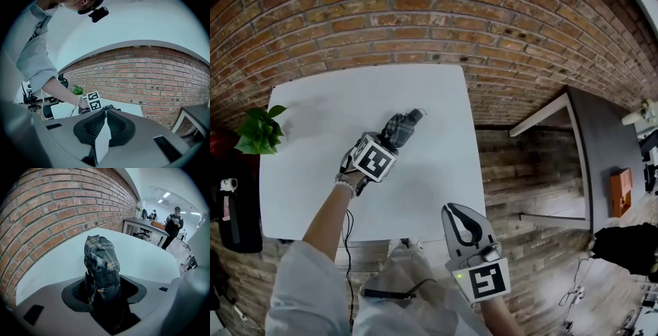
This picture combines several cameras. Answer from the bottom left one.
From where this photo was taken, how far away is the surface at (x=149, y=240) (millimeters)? ~1473 mm
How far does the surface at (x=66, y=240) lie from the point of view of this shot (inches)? ~11.0 in
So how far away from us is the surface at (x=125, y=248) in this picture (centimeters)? ~20.7 cm
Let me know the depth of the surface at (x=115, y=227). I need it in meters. ~0.715 m
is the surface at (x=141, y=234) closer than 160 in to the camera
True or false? True
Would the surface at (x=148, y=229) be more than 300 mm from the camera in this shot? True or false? True
